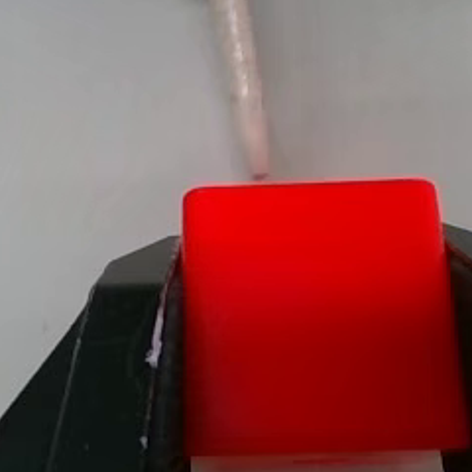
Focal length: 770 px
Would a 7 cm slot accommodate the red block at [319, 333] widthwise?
yes
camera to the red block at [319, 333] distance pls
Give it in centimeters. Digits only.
7.9
